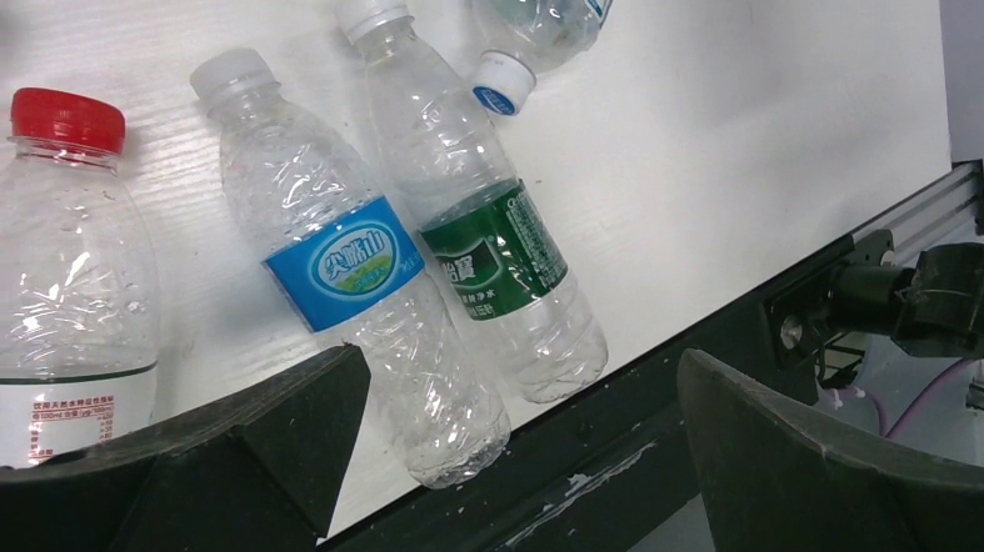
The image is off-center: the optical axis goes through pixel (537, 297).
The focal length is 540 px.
> How is the bottle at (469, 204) positioned relative to the gripper's fingertips? Answer with x, y, z in inches, where the camera axes are x forward, y left, z up.
(4.7, 1.1, 2.5)
